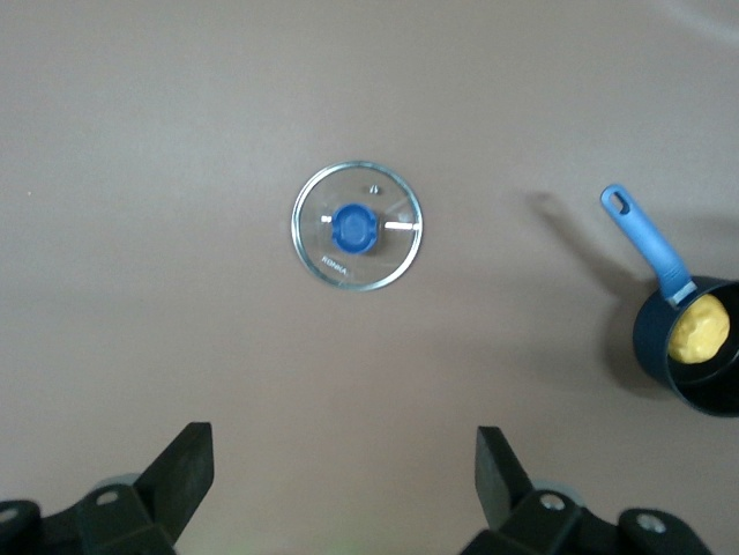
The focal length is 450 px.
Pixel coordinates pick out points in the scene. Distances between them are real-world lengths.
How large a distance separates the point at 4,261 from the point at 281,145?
1.389ft

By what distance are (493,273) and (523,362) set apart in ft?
0.438

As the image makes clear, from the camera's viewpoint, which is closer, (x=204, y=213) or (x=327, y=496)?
(x=204, y=213)

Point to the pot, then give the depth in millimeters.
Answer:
(652, 347), 558 millimeters

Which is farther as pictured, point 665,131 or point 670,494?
point 670,494

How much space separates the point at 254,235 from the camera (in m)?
0.607

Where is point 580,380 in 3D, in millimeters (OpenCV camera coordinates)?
(291, 138, 625)

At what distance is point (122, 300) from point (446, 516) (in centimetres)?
56.2

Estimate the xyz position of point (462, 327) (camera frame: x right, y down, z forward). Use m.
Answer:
(0.123, 0.062, 0.619)

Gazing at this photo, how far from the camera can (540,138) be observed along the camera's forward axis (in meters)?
0.580

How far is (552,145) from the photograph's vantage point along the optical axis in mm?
581

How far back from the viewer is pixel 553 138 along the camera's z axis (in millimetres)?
580

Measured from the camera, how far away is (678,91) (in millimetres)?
568

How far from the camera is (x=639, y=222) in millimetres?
493

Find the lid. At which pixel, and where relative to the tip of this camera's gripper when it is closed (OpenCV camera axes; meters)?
[357, 227], offset (-0.009, -0.129, 0.382)

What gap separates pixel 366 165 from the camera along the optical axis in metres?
0.589

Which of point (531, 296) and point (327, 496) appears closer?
point (531, 296)

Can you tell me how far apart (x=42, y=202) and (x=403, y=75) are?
517 mm

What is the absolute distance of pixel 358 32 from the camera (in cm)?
56.6
